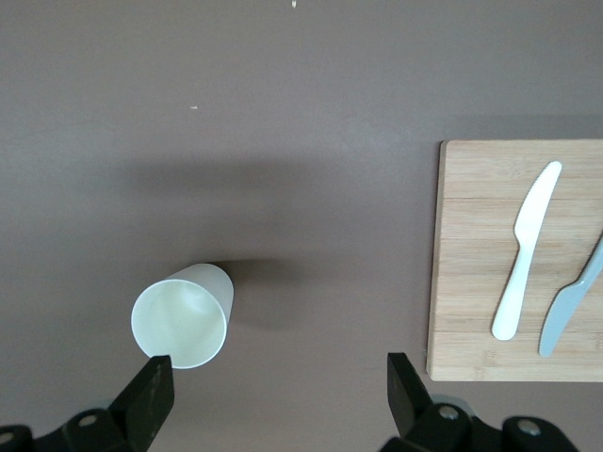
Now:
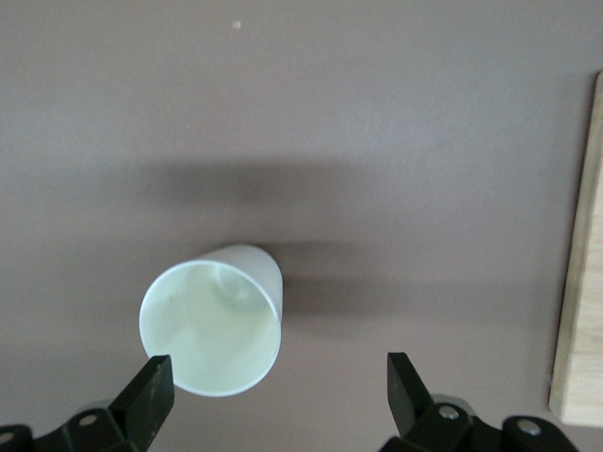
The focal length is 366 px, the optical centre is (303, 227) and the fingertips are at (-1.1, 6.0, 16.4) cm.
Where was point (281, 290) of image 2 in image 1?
[231, 296]
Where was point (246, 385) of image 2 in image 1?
[203, 361]
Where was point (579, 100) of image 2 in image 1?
[431, 160]
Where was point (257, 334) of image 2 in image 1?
[212, 328]
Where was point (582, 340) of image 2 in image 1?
[440, 322]
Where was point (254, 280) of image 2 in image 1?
[211, 293]
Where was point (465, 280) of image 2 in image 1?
[365, 284]
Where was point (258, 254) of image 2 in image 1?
[216, 271]
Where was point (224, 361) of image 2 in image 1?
[190, 347]
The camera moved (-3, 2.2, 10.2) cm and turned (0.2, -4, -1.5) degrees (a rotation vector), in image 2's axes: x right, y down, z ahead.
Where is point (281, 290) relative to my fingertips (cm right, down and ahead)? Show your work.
Same point in image 1: (231, 296)
Lens distortion: small
Without the rotation = (231, 296) rotated by (-0.2, 4, 1.5) degrees = (255, 295)
Parallax in x = 255 - 281 = -26 px
Pixels from centre = 255 - 303 = -48 px
Depth = (focal length * move right - pixels from centre * move ahead) / parallax = (366 * (-3) - (-48) * 10.2) / (-26) = (-1098 - (-489.6)) / (-26) = -608.4 / (-26) = 23.4 cm
Right of the camera = (x - centre x) * depth / focal length = (281 - 303) * 23.4 / 366 = -1.4 cm
Down from the camera = (y - centre y) * depth / focal length = (290 - 227) * 23.4 / 366 = 4.0 cm
From the fingertips = (right, down, depth) - fingertips = (-1.4, 4.0, 23.4) - (-1.1, 6.0, 16.4) = (-0.3, -2.0, 7.0) cm
Between the fingers? no
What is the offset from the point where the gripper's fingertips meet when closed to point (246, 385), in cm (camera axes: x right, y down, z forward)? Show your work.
Same point in image 1: (203, 361)
Lens distortion: small
Without the rotation = (203, 361) rotated by (-0.2, 4, 1.5) degrees = (226, 358)
Parallax in y = 358 - 385 = -27 px
Pixels from centre = 358 - 227 = 131 px
Depth = (focal length * move down - pixels from centre * move ahead) / parallax = (366 * 2.2 - 131 * 10.2) / (-27) = (805.2 - 1336.2) / (-27) = -531 / (-27) = 19.7 cm
Right of the camera = (x - centre x) * depth / focal length = (246 - 303) * 19.7 / 366 = -3.1 cm
Down from the camera = (y - centre y) * depth / focal length = (385 - 227) * 19.7 / 366 = 8.5 cm
From the fingertips = (right, down, depth) - fingertips = (-3.1, 8.5, 19.7) - (-1.1, 6.0, 16.4) = (-2.0, 2.5, 3.3) cm
Between the fingers? no
